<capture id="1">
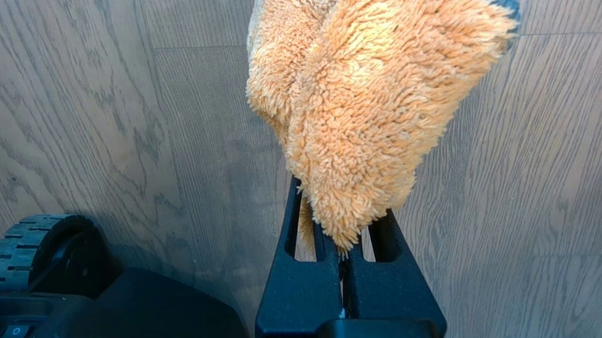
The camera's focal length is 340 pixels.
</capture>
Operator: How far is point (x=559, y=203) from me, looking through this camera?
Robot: about 46.5 centimeters
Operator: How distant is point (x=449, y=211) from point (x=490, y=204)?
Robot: about 5.9 centimeters
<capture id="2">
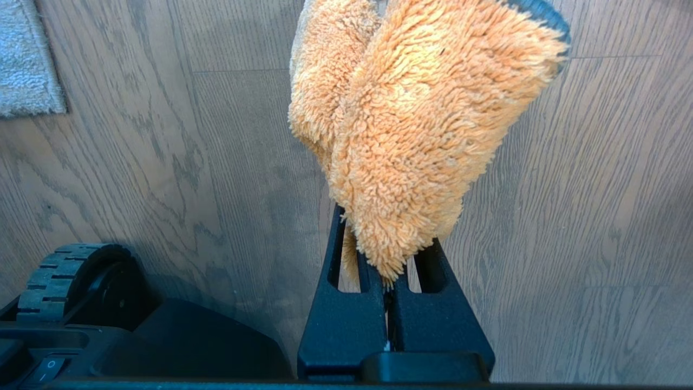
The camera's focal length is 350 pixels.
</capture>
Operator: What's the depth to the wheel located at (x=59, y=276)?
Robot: about 38.0 centimeters
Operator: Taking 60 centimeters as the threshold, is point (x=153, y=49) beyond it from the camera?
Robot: no
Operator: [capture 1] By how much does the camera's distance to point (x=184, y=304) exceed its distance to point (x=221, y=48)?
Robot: about 10.4 centimeters
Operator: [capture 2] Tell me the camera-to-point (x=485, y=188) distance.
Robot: about 44.1 centimeters
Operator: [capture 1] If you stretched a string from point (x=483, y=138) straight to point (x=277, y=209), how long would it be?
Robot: about 28.8 centimeters
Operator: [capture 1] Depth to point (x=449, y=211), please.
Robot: about 47.5 centimeters
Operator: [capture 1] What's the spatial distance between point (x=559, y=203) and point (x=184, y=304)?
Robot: about 55.5 centimeters
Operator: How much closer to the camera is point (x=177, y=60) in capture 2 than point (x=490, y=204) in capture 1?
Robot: 8.7 centimeters
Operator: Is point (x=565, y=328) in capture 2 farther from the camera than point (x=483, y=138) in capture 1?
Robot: yes
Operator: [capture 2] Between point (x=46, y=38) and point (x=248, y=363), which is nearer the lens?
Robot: point (x=46, y=38)
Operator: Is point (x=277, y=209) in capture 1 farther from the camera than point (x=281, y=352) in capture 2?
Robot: no
